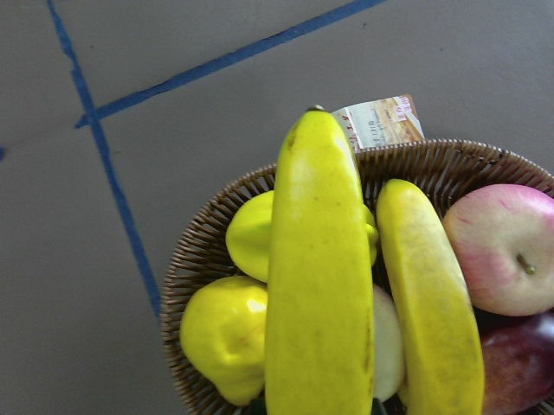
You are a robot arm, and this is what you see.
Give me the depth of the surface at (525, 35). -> 32.0 cm.
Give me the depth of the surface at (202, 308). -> 25.4 cm.
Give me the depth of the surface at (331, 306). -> 12.1 cm.
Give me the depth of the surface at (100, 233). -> 34.3 cm.
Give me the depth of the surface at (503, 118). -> 31.8 cm.
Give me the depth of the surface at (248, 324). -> 24.7 cm.
